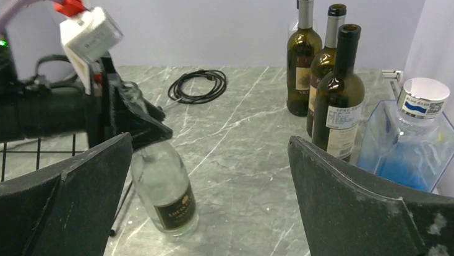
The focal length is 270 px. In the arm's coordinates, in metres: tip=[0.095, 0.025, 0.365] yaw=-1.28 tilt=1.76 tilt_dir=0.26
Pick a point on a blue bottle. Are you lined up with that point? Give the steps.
Blue bottle: pixel (411, 142)
Spot straight below the gripper: below the image
Error right in the image ≈ 0.160 m
Error up in the image ≈ 0.058 m
Image right, in the arm's axes = (cos(yaw), sin(yaw)) = (cos(-1.28), sin(-1.28)) = (0.287, -0.958)
Image up, in the arm's axes = (-sin(yaw), cos(yaw)) = (0.958, 0.287)
Move = error right · image right + error up · image up = 0.160 · (0.287, -0.958) + 0.058 · (0.958, 0.287) = (0.101, -0.137) m
Goal = tip + move = (0.095, 0.025) + (0.101, -0.137) = (0.196, -0.112) m
Distance to move = √(0.101² + (-0.137)²) = 0.170 m
Lined up (within 0.02 m)? 0.170 ≥ 0.02, so no
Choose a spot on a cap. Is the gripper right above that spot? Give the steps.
Cap: pixel (424, 94)
Spot straight below the gripper: below the image
Error right in the image ≈ 0.173 m
Error up in the image ≈ 0.080 m
Image right, in the arm's axes = (cos(yaw), sin(yaw)) = (cos(-1.28), sin(-1.28)) = (0.287, -0.958)
Image up, in the arm's axes = (-sin(yaw), cos(yaw)) = (0.958, 0.287)
Move = error right · image right + error up · image up = 0.173 · (0.287, -0.958) + 0.080 · (0.958, 0.287) = (0.126, -0.143) m
Goal = tip + move = (0.095, 0.025) + (0.126, -0.143) = (0.221, -0.118) m
Distance to move = √(0.126² + (-0.143)²) = 0.191 m
Lined up (within 0.02 m)? 0.191 ≥ 0.02, so no
